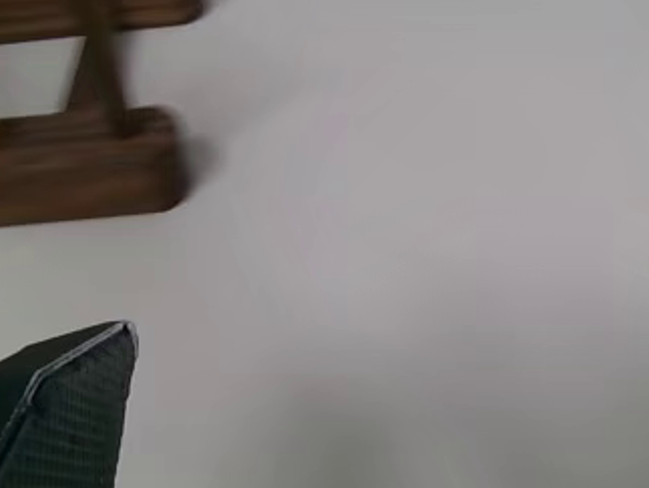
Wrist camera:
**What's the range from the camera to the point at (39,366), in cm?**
about 7.6 cm

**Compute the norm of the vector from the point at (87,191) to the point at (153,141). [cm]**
about 2.2 cm

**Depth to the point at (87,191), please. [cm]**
about 19.7 cm

